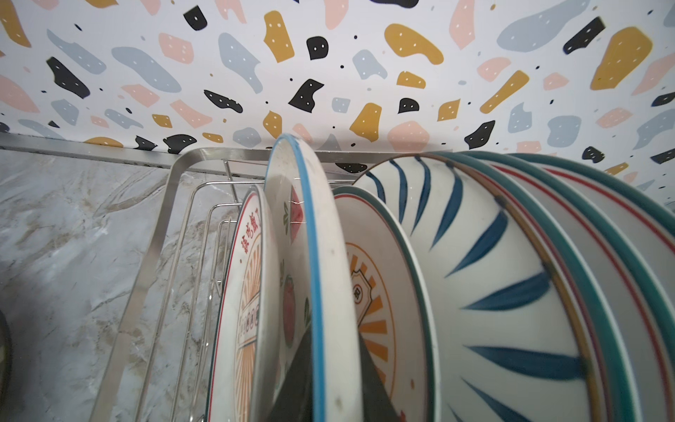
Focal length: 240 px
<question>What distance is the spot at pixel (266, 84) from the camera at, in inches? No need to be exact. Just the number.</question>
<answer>11</answer>
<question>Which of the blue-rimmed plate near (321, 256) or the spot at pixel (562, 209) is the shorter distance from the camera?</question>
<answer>blue-rimmed plate near (321, 256)</answer>
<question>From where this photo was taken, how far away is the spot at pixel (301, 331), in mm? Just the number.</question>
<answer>117</answer>
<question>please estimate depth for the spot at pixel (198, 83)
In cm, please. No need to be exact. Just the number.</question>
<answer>27</answer>
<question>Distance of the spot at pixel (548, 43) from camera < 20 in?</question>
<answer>Yes.</answer>
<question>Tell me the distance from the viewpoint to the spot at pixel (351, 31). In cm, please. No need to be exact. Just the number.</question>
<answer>22</answer>
